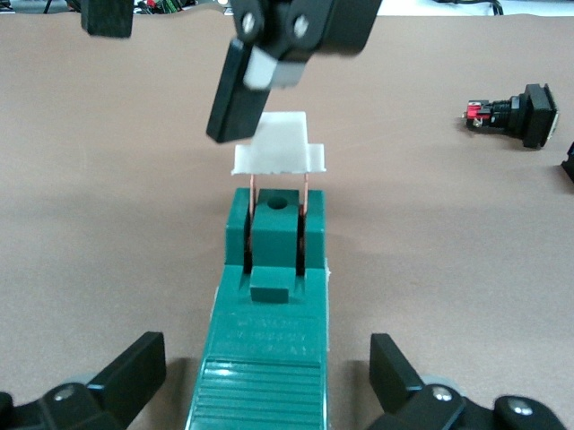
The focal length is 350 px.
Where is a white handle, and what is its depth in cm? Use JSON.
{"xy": [278, 148], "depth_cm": 16.5}
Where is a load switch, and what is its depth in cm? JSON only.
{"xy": [269, 313], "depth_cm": 12.8}
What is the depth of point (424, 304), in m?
0.170
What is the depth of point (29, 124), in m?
0.301
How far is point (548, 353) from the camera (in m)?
0.152
